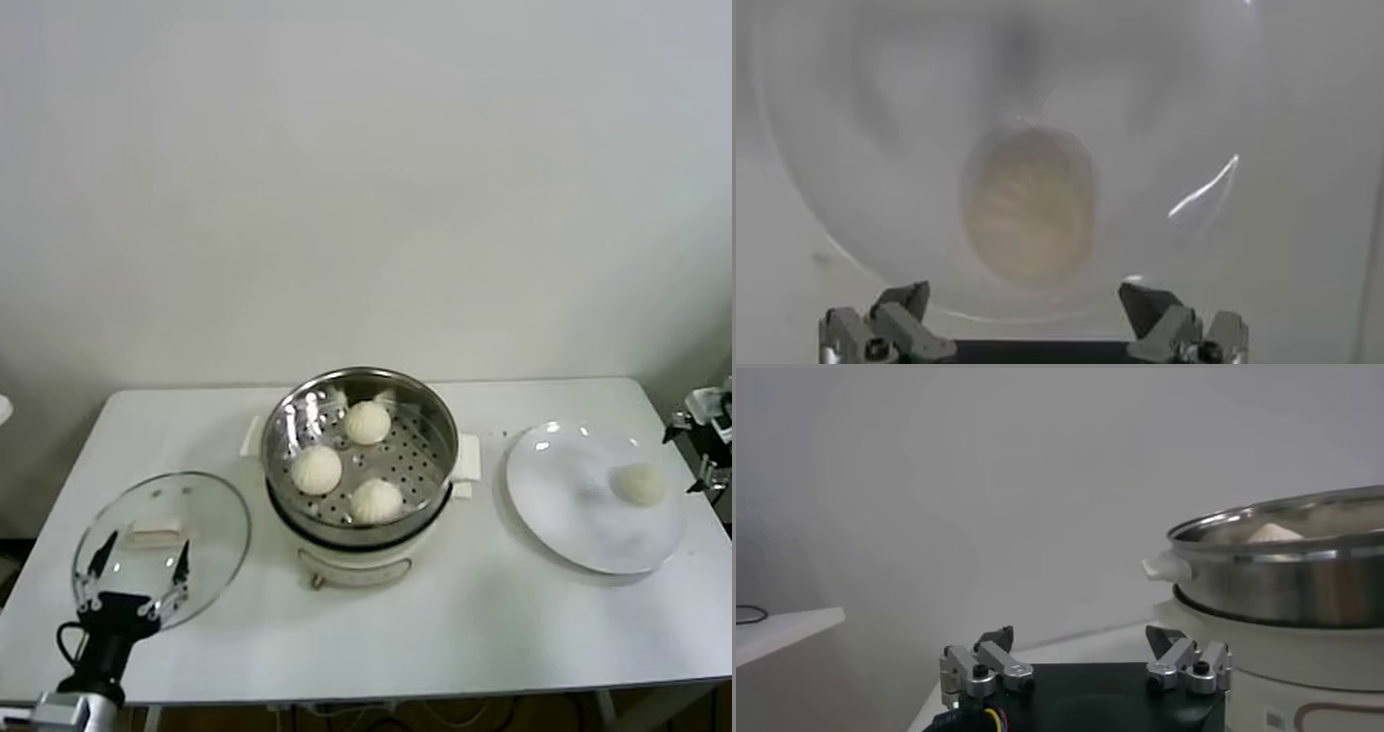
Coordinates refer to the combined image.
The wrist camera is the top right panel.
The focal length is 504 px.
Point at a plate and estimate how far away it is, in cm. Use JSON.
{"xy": [844, 120], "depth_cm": 30.2}
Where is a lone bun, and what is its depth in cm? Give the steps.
Position in the image: (1029, 205)
Endpoints: (1027, 127), (1027, 286)
Size in pixels = 286 - 127 = 159 px
Actual size: about 10.5 cm
Distance = focal length * actual size / size in pixels = 504 * 10.5 / 159 = 33.3 cm
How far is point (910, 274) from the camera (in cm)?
31.7
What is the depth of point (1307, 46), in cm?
37.7
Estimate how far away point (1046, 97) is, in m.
0.330
